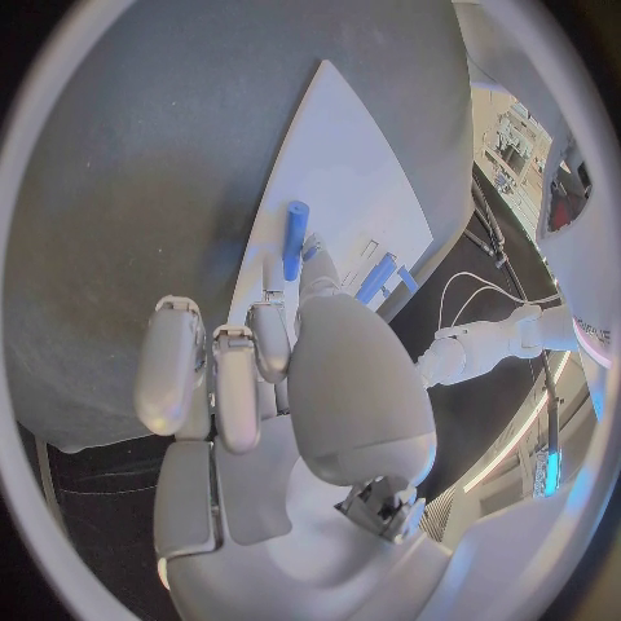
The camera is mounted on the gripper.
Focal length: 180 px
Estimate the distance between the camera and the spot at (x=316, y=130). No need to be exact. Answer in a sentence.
The distance between the camera and the spot at (x=316, y=130) comes out to 3 in.
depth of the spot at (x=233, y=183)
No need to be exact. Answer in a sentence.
By my estimate, the spot at (x=233, y=183) is 3 in from the camera.
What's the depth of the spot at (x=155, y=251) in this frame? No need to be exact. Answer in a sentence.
Looking through the camera, the spot at (x=155, y=251) is about 3 in away.
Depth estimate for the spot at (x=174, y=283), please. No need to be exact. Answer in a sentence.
From the lens, the spot at (x=174, y=283) is about 4 in away.
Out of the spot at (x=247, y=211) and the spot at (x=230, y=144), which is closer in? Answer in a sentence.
Of the two, the spot at (x=247, y=211) and the spot at (x=230, y=144), the one nearest the camera is the spot at (x=230, y=144).
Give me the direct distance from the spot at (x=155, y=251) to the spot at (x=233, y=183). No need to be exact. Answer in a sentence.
Measured point to point, the spot at (x=155, y=251) and the spot at (x=233, y=183) are 2 in apart.
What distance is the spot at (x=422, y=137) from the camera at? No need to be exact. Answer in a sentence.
The spot at (x=422, y=137) has a depth from the camera of 5 in.
